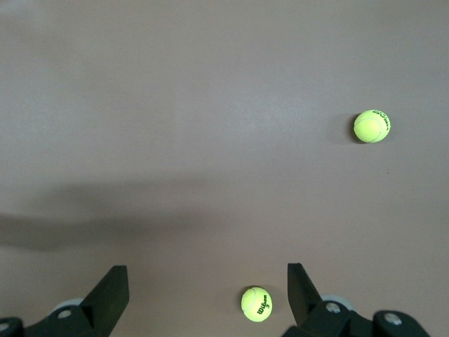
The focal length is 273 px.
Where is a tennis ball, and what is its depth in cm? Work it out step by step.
Location: (255, 302)
Opposite edges: (240, 304), (272, 304)
Apparent size = 272 - 240 = 32 px
True size ≈ 6.8 cm
Depth = focal length · true size / apparent size = 273 · 6.8 / 32 = 58.0 cm
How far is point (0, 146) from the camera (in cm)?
59.2
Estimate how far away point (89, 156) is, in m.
0.594
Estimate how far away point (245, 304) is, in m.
0.581
